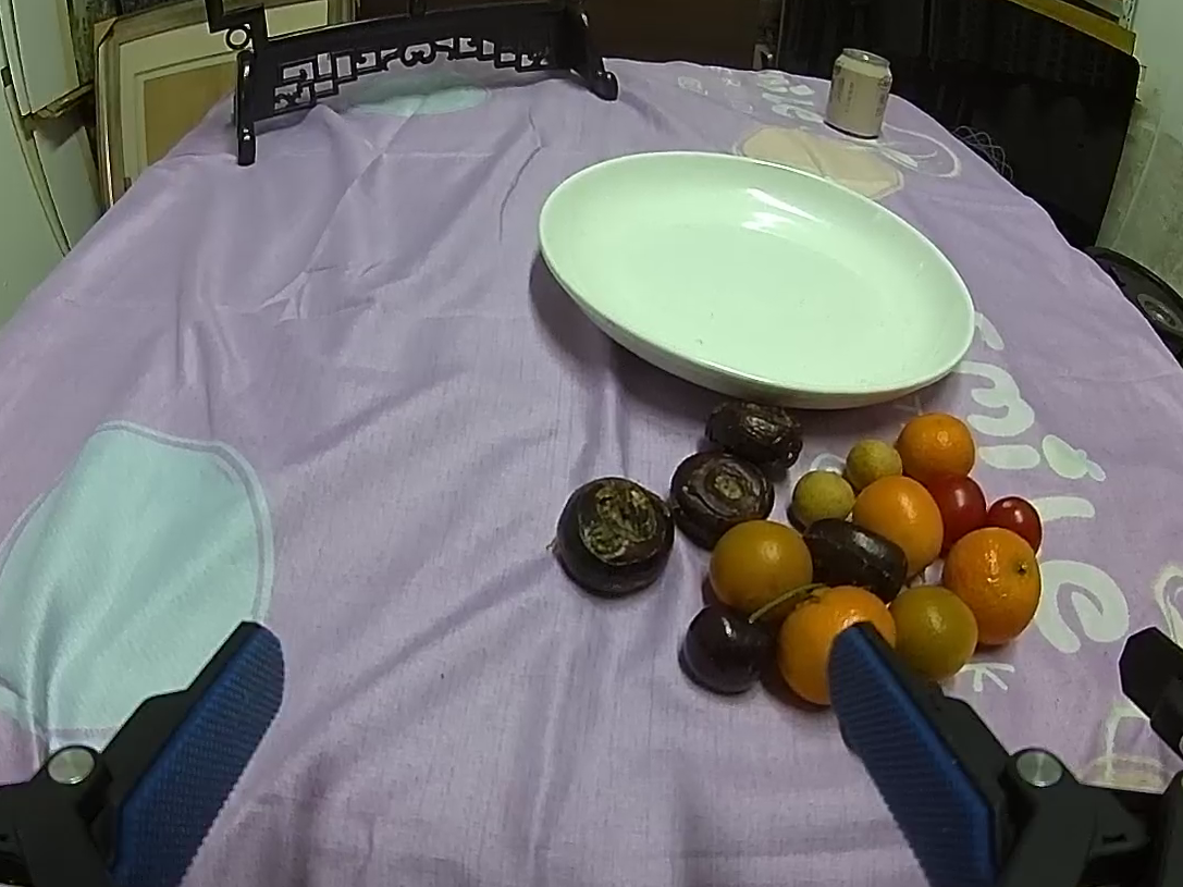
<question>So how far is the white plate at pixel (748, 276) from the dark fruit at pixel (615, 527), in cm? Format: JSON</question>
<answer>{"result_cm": 21.8}</answer>
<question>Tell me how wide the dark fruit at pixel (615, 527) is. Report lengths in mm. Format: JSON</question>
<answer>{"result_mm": 40}</answer>
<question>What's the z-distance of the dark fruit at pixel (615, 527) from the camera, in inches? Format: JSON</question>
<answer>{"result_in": 9.0}</answer>
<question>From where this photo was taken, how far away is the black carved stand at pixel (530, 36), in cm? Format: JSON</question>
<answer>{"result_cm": 63.3}</answer>
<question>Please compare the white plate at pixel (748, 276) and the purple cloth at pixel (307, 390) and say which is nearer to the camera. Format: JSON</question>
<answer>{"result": "purple cloth"}</answer>
